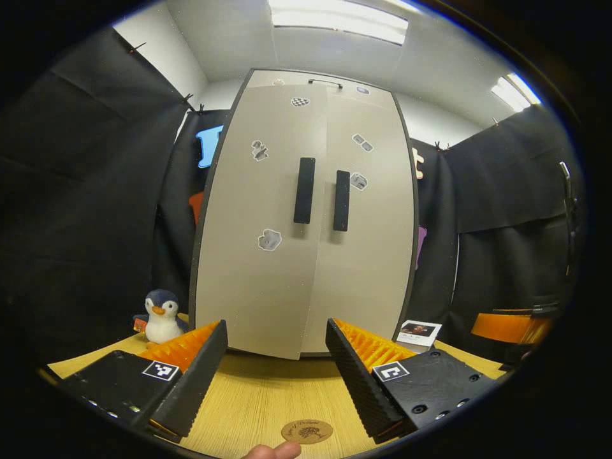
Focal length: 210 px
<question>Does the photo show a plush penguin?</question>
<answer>yep</answer>
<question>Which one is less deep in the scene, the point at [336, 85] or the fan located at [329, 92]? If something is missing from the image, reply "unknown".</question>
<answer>unknown</answer>
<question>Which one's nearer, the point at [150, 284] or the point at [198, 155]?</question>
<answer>point at [150, 284]</answer>
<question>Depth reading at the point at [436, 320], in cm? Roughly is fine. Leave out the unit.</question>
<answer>111</answer>
